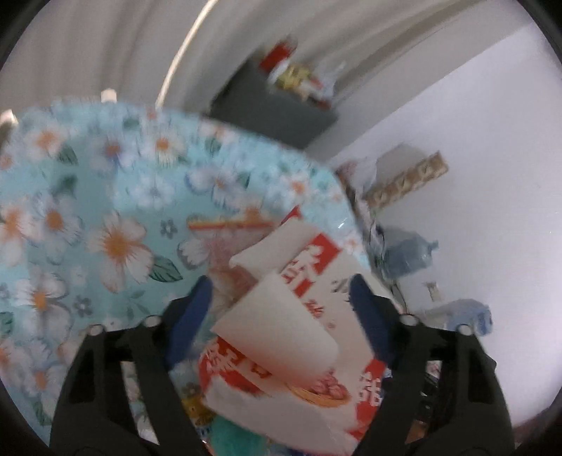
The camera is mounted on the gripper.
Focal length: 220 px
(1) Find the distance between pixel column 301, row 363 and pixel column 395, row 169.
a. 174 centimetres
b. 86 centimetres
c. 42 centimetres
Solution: a
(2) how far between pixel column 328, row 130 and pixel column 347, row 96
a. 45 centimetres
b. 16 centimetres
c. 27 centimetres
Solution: c
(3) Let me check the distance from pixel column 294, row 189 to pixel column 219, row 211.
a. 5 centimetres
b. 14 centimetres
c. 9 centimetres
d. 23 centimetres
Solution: b
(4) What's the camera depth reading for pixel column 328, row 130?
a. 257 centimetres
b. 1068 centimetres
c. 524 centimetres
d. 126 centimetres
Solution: d
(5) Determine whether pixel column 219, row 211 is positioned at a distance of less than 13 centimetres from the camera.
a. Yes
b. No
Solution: b
